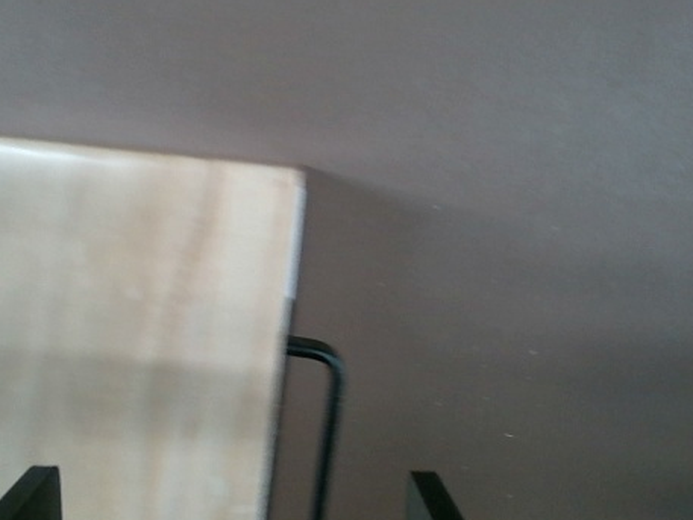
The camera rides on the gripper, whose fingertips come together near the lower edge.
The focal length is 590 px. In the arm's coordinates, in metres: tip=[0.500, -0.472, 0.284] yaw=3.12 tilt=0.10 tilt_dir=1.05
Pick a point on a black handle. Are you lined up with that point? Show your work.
Black handle: at (319, 491)
Going straight down, the gripper lands at: (255, 398)
Gap right in the picture ≈ 0.033 m
Gap up in the picture ≈ -0.163 m
Picture right, in the arm's axes = (cos(yaw), sin(yaw)) = (cos(3.12), sin(3.12)) = (-1.000, 0.022)
Picture up, in the arm's axes = (-sin(yaw), cos(yaw)) = (-0.022, -1.000)
Move = gap right × picture right + gap up × picture up = 0.033 × (-1.000, 0.022) + (-0.163) × (-0.022, -1.000) = (-0.029, 0.164) m
Goal = tip + move = (0.500, -0.472) + (-0.029, 0.164) = (0.471, -0.308) m
Length of the move = √((-0.029)² + 0.164²) = 0.167 m
Lined up (within 0.02 m)? 0.167 ≥ 0.02, so no
